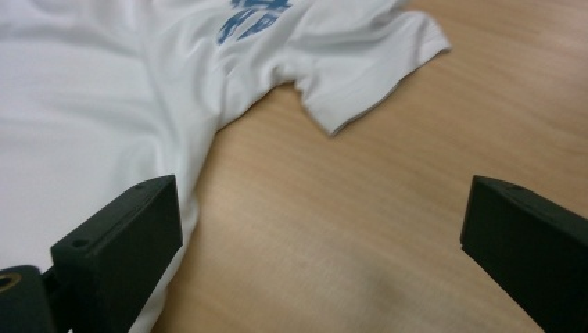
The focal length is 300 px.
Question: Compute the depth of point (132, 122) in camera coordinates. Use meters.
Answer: It's about 0.211 meters away.

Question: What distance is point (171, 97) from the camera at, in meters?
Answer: Roughly 0.206 meters from the viewpoint.

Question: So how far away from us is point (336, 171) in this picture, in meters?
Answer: The camera is 0.185 meters from point (336, 171).

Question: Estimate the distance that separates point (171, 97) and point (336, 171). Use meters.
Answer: Somewhere around 0.123 meters.

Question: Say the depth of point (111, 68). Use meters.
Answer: 0.231 meters.

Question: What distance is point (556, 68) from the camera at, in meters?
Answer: It's 0.225 meters away.

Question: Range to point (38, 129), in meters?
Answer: It's 0.212 meters away.

